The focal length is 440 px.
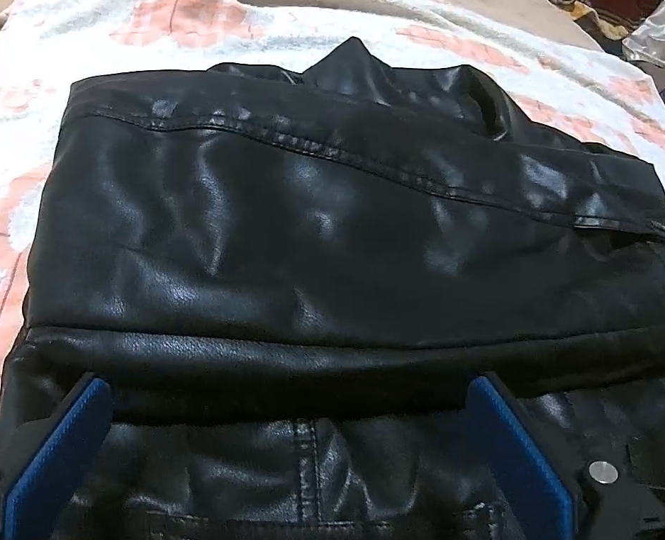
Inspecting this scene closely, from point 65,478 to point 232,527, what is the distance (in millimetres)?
64

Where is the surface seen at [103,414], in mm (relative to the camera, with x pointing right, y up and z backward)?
(-59, -38, -99)

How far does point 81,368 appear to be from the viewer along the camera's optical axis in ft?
0.41

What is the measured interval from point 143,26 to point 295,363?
0.34 metres

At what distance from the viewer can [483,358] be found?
16.2 cm

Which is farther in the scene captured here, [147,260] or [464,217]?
[464,217]

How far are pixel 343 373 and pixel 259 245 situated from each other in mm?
56

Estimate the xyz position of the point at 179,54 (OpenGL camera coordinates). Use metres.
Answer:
(-0.120, 0.174, -0.307)

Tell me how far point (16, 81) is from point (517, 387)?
1.282ft

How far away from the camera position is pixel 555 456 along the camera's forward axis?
77 mm

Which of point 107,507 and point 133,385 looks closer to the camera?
point 107,507

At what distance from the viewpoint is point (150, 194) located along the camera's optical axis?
160 mm

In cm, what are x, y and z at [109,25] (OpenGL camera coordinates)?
(-19.7, 22.4, -31.6)

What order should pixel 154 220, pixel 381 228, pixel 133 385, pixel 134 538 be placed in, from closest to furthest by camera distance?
pixel 134 538, pixel 133 385, pixel 154 220, pixel 381 228

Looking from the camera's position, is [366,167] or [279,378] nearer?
[279,378]

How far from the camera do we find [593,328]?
182 mm

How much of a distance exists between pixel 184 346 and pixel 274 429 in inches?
1.86

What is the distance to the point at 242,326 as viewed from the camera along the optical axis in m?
0.14

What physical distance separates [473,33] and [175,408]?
0.56m

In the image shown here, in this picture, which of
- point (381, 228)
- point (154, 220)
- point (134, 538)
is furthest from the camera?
point (381, 228)

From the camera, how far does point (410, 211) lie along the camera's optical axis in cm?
19.4

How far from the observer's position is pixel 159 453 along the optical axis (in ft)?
0.44

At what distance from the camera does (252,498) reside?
13.2 cm
